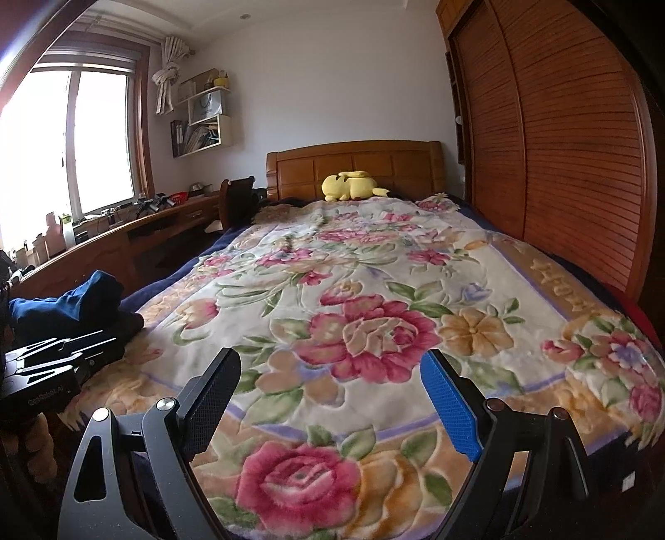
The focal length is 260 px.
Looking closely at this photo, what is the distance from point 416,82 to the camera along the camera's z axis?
1.527 m

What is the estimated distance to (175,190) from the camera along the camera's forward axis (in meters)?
1.836

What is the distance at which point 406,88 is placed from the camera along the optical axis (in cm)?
156.6

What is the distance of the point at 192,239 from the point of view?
166.9cm

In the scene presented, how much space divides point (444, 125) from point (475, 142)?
1.738 feet

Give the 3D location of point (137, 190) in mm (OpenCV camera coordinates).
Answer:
(-1521, -712, 1464)

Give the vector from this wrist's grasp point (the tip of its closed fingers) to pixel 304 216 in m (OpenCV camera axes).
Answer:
(-0.195, -0.463, 1.475)

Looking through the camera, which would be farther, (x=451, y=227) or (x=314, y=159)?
(x=314, y=159)

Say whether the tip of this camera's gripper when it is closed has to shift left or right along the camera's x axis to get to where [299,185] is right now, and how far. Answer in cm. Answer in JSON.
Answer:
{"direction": "left", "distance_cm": 28.0}

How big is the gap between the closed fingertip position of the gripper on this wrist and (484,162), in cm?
161.6

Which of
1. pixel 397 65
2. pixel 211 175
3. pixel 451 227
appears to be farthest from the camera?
pixel 211 175

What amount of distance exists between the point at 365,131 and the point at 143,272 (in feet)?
6.118

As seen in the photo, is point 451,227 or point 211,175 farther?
point 211,175

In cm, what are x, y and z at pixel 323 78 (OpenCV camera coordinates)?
(-8.7, -165.2, 159.8)

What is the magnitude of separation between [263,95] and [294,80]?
0.288 m

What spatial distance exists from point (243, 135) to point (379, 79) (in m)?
1.228

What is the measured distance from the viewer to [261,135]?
1854mm

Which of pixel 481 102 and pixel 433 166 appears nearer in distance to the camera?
pixel 481 102

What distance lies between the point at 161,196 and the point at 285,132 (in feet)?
3.649

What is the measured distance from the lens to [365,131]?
177.9cm

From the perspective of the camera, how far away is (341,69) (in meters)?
1.548

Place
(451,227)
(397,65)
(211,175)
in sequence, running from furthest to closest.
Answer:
1. (211,175)
2. (397,65)
3. (451,227)

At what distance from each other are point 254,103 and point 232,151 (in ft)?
1.567

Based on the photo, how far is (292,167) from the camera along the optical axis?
6.203 ft

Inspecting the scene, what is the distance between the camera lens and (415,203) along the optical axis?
1.608 metres

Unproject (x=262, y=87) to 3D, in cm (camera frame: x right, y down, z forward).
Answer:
(-60.9, -165.4, 165.1)
